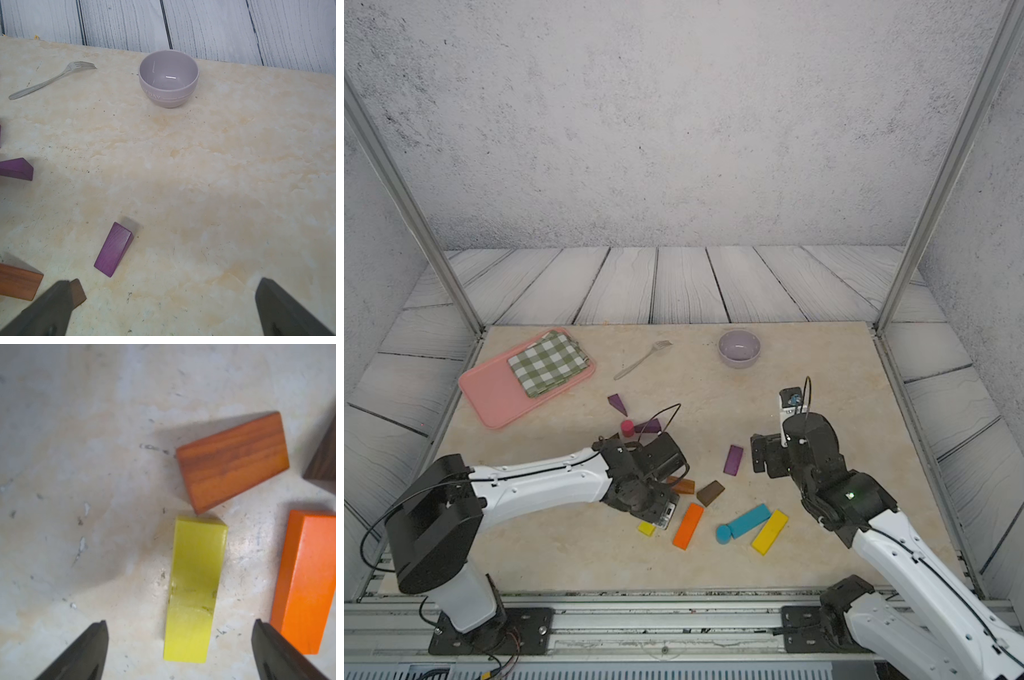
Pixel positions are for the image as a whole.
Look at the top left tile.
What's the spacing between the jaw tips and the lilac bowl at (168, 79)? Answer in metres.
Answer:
approx. 0.386 meters
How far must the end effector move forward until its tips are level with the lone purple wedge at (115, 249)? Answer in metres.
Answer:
approx. 0.130 meters
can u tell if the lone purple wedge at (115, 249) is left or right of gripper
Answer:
left
